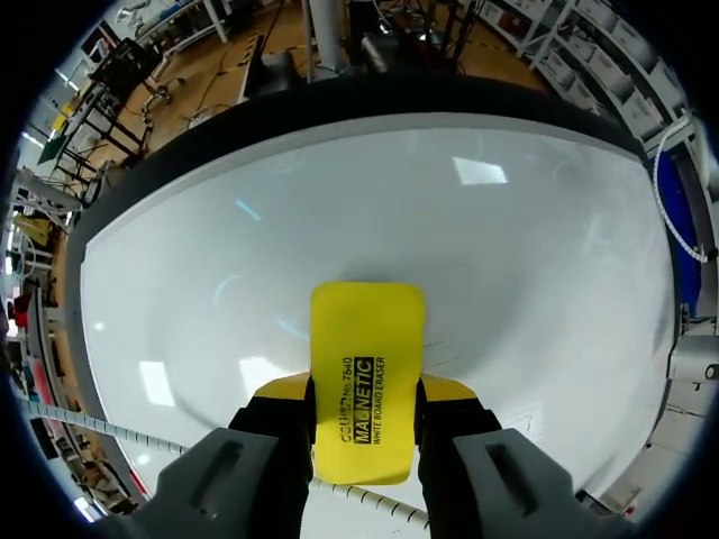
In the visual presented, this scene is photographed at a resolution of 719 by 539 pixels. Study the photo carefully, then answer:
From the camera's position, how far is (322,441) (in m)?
0.08

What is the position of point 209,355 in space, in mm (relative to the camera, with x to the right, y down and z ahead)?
(-100, 52, 122)

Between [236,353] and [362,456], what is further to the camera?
[236,353]

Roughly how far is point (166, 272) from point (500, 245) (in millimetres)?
229

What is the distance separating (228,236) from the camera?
13.1 centimetres

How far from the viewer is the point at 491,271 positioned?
12.7cm

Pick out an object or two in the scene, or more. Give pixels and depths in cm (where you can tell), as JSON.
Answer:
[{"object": "spiral-wrapped cable", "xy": [140, 439]}, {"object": "yellow whiteboard eraser", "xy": [367, 338], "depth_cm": 9.0}]

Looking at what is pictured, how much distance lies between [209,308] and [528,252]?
208 millimetres

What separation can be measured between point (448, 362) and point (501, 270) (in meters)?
0.06

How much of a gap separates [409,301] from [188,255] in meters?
0.15

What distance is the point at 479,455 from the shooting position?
0.04 m

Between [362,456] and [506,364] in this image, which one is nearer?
[362,456]

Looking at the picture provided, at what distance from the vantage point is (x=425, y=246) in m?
0.13

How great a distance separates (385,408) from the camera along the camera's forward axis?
0.279 ft

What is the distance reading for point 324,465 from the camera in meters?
0.08

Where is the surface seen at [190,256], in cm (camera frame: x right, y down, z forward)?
(-12.0, -1.2, 13.0)

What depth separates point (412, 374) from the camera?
0.289 feet
